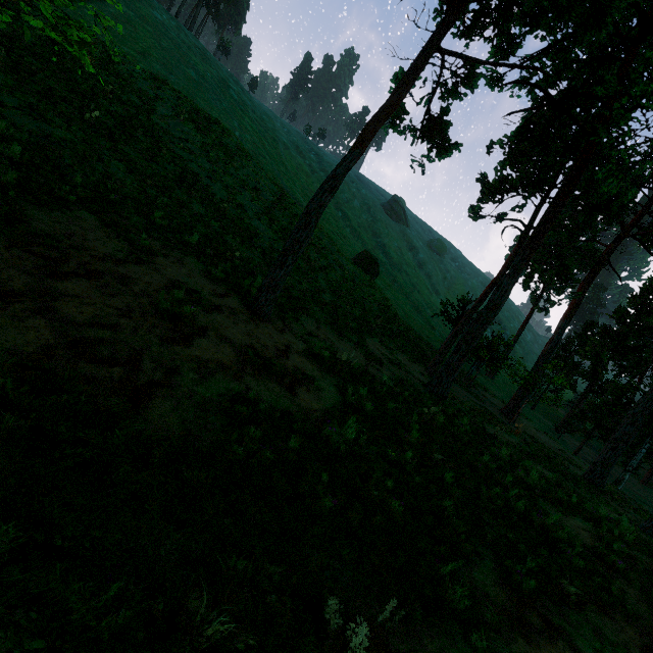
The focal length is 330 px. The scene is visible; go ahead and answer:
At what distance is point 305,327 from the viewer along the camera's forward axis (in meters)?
13.8

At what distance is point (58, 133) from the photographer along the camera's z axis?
11930 mm

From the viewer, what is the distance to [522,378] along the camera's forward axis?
76.7ft

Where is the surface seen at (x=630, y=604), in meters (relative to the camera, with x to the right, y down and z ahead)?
(5.36, 4.91, 5.77)

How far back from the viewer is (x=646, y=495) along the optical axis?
3797 centimetres

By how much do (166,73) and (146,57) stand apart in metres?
1.97

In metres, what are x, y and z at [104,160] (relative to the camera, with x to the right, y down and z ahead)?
(-8.92, -6.67, 13.12)

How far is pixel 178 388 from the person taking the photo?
14.1ft

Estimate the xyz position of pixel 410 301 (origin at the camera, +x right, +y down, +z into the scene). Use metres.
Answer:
(15.29, -4.54, 59.31)

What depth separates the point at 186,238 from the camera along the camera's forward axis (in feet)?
40.1

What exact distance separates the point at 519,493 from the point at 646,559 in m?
4.69

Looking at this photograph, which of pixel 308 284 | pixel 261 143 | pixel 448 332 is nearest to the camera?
pixel 308 284

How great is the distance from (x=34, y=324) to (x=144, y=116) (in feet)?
74.4

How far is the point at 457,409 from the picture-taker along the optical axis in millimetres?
15359

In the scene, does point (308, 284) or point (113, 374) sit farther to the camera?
point (308, 284)

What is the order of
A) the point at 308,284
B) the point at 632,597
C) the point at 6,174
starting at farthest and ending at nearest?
the point at 308,284
the point at 6,174
the point at 632,597

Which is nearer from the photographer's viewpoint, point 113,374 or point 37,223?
point 113,374

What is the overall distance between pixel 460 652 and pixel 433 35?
47.2ft

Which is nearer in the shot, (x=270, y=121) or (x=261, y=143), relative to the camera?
(x=261, y=143)

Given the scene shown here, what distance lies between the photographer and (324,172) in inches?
3081

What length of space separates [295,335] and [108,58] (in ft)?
95.9

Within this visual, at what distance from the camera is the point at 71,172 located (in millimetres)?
10961

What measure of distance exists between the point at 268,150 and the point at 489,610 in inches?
2201
